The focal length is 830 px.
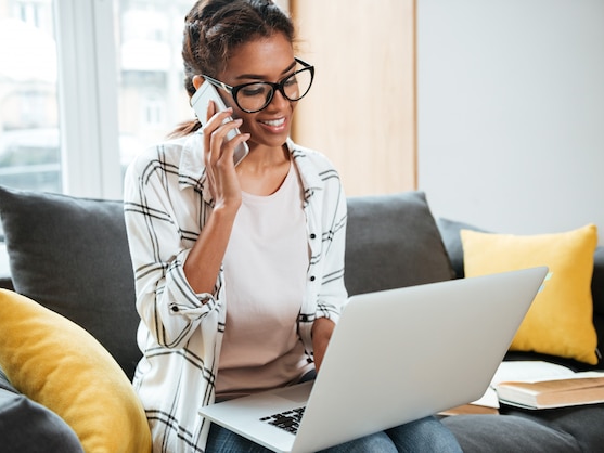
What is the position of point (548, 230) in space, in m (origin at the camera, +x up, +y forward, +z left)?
(-0.01, 2.92, -0.87)

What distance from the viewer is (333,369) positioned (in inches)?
44.4

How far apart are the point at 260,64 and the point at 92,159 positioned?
1.71 metres

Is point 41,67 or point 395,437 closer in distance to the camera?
point 395,437

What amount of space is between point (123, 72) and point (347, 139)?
37.3 inches

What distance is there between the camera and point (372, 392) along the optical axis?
48.0 inches

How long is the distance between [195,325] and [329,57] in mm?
2238

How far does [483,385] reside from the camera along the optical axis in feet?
4.78

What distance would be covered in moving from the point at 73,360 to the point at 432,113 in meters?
2.13

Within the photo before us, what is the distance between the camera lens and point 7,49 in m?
2.92

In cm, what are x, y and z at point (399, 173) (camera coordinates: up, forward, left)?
(21, 331, -39)

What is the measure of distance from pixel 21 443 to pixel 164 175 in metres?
0.62

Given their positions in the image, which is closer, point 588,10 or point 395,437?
point 395,437

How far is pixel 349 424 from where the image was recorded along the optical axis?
122 centimetres

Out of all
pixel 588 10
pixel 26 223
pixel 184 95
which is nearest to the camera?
pixel 26 223

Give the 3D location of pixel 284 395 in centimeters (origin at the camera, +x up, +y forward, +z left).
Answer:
(-29, 144, 3)

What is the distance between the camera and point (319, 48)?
3512mm

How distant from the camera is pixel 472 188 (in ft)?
10.3

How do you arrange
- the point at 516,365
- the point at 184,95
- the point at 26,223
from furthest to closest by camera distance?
the point at 184,95
the point at 516,365
the point at 26,223

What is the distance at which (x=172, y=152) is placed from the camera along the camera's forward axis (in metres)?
1.58

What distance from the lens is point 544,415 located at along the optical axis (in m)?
1.87

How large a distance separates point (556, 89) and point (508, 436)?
4.96ft
